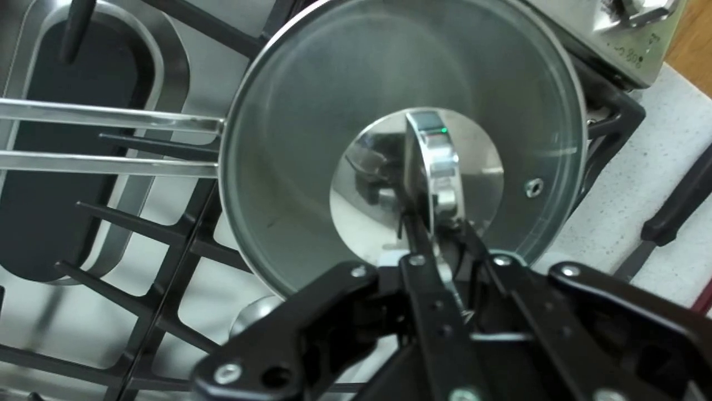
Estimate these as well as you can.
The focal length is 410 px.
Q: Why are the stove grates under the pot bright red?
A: They aren't red; they're black.
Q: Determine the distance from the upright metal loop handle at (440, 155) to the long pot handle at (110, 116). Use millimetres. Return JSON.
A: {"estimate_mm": 135}
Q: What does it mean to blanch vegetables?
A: Boil them briefly, then cool them in ice water
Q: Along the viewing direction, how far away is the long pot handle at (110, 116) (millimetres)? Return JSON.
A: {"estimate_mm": 168}
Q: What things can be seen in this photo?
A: Pot, glass lid, stove grates, dark-handled utensil, counter, gripper
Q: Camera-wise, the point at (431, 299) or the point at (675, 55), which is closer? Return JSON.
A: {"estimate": "point at (431, 299)"}
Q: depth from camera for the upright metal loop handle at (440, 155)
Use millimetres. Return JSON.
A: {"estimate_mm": 157}
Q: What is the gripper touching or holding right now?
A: The metal handle on the lid
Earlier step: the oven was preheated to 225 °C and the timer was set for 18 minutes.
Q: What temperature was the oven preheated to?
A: The oven was preheated to 225 °C.
